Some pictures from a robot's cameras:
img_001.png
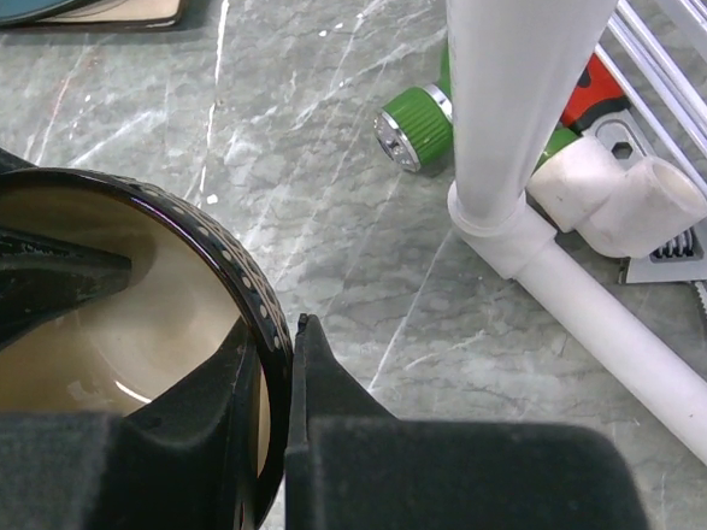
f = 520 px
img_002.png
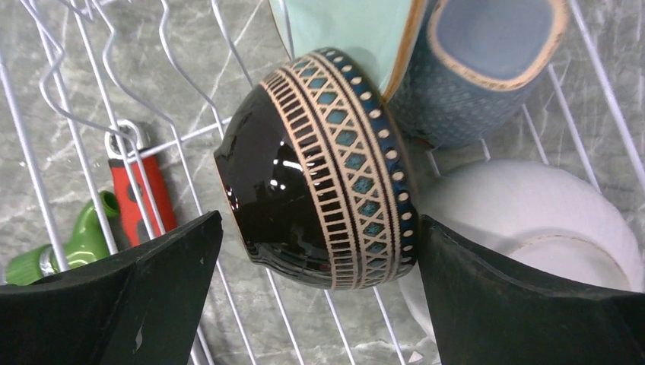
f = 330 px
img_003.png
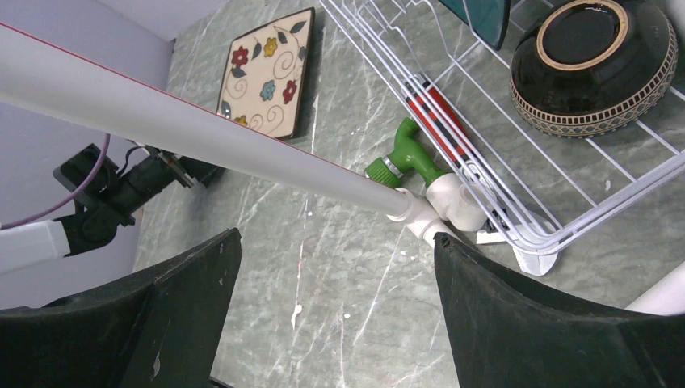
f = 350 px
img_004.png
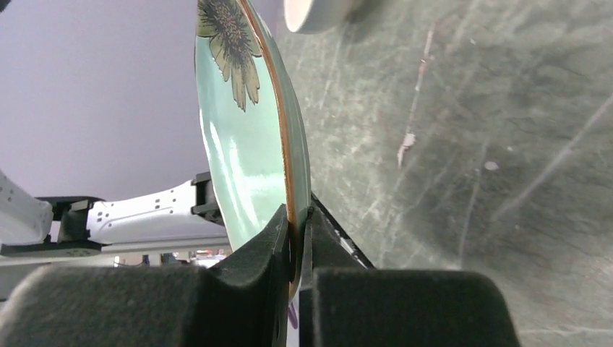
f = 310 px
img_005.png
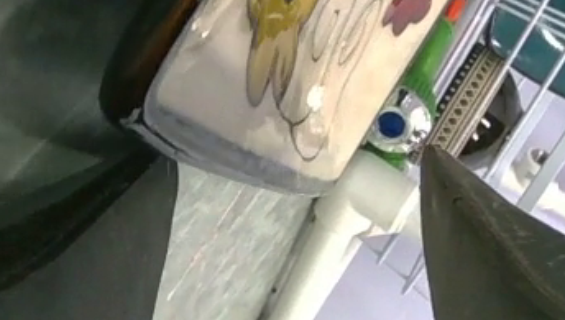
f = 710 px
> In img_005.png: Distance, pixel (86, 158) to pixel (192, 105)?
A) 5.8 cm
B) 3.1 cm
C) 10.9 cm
B
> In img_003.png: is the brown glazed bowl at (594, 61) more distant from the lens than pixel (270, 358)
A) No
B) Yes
A
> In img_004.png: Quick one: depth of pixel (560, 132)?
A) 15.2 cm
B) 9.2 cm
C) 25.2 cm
A
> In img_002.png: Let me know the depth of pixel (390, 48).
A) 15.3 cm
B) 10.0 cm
B
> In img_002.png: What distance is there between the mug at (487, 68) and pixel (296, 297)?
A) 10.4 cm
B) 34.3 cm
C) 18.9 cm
C
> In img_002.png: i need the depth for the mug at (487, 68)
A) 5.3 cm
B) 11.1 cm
B
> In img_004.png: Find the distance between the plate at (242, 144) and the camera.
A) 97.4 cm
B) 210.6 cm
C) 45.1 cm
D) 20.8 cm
D
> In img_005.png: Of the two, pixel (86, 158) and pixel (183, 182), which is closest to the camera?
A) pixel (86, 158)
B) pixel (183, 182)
A
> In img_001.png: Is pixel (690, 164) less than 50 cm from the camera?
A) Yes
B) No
A
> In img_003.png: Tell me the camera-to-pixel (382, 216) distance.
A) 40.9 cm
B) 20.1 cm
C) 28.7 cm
A
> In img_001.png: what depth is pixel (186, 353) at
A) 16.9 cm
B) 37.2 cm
A
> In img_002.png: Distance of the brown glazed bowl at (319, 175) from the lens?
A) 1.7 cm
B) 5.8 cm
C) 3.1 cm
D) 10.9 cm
D
